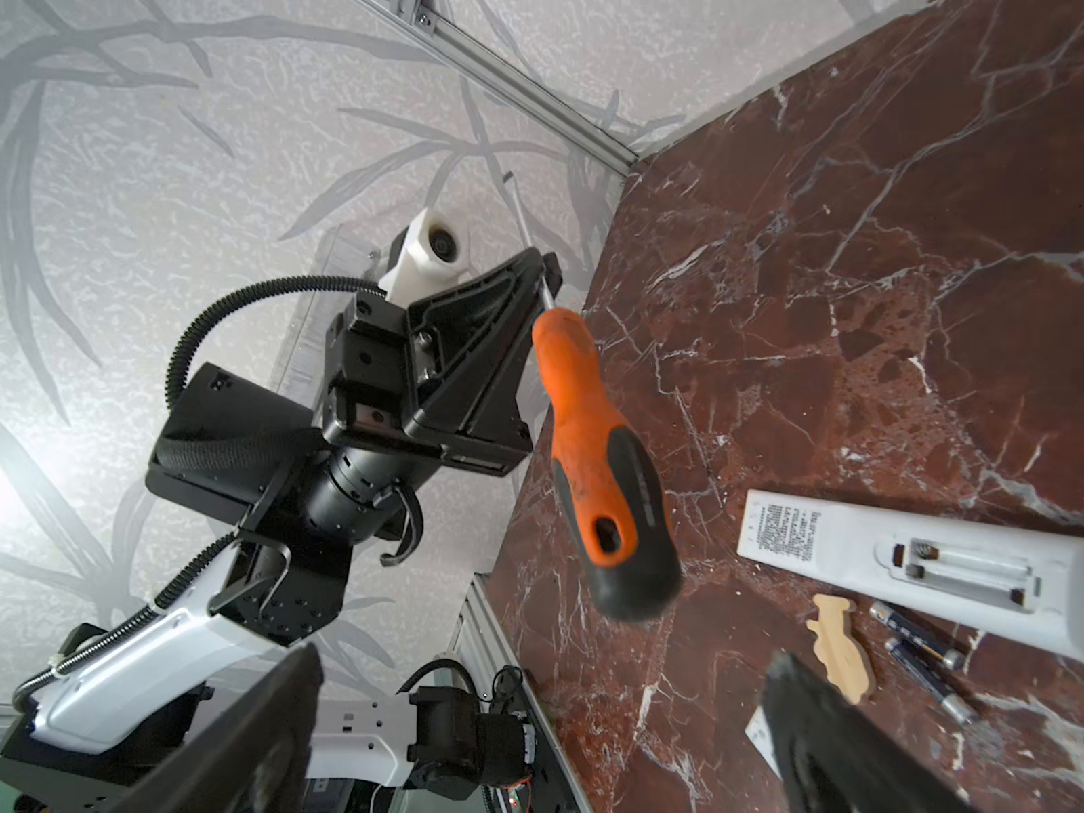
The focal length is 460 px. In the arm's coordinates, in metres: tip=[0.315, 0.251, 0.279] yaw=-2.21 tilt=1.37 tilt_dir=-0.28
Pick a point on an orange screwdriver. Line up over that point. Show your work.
Orange screwdriver: pixel (607, 478)
Going straight down, the gripper lands at: (1063, 747)
Gap right in the picture ≈ 0.015 m (measured parallel to the ground, though from here the point appears left of the landing spot)
Gap up in the picture ≈ 0.040 m
Picture right, in the arm's axes = (cos(yaw), sin(yaw)) = (cos(-2.21), sin(-2.21)) = (-0.597, -0.803)
Picture up, in the arm's axes = (-sin(yaw), cos(yaw)) = (0.803, -0.597)
Move = gap right × picture right + gap up × picture up = 0.015 × (-0.597, -0.803) + 0.040 × (0.803, -0.597) = (0.023, -0.036) m
Goal = tip + move = (0.315, 0.251) + (0.023, -0.036) = (0.338, 0.215) m
Length of the move = √(0.023² + (-0.036)²) = 0.043 m
Lined up before the move (within 0.02 m)? 0.043 ≥ 0.02, so no
